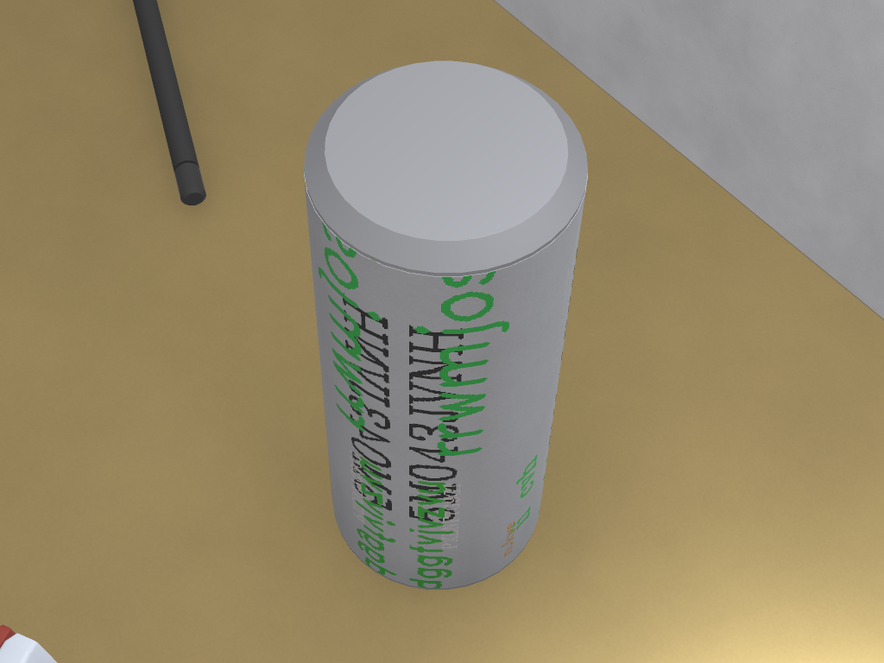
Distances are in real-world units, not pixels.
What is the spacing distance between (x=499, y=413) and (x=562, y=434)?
0.309 ft

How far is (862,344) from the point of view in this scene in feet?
1.36

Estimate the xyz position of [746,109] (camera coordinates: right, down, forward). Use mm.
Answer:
(188, -137, 918)

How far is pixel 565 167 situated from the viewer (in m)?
0.27

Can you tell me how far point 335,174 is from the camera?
270 mm

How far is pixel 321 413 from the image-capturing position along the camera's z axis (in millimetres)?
399

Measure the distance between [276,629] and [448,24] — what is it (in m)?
0.22

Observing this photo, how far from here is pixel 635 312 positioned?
42.0cm

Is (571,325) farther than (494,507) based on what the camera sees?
Yes

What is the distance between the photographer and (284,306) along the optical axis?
42.0 cm

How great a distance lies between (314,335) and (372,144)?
145 mm

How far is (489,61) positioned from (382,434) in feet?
0.66

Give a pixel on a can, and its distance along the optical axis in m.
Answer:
(441, 311), 0.272 m

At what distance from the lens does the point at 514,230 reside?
0.26m

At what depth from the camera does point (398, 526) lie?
34.2cm

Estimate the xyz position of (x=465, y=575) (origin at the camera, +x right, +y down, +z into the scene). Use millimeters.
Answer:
(6, 59, 360)

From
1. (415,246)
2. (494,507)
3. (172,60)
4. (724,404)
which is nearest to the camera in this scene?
(415,246)

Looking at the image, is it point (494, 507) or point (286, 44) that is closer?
point (494, 507)
